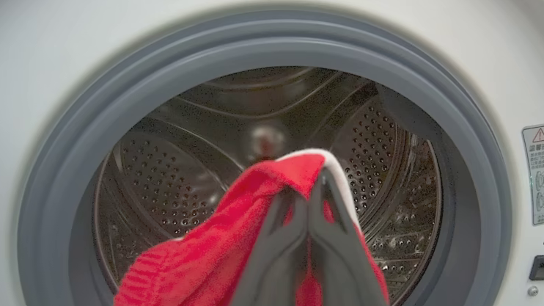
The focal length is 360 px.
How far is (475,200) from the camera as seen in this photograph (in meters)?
0.236

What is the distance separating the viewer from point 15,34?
0.173m

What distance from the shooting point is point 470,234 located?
0.252 m

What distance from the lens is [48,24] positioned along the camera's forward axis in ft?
0.567

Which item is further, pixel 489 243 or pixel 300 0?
pixel 489 243

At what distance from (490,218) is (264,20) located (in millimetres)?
202

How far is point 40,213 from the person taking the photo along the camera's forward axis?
8.07 inches

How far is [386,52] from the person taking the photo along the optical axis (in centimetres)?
19.3

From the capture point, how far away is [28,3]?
0.552 ft

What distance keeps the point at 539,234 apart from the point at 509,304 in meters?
0.061

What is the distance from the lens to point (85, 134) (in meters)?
0.193

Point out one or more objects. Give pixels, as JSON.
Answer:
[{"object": "drum", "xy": [179, 175]}]

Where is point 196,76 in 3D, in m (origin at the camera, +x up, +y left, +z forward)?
(0.040, 0.039, 0.189)

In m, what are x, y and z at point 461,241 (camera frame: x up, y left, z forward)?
(-0.067, -0.142, 0.261)

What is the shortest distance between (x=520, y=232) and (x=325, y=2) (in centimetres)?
21.6

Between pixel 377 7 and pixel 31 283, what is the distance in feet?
0.802
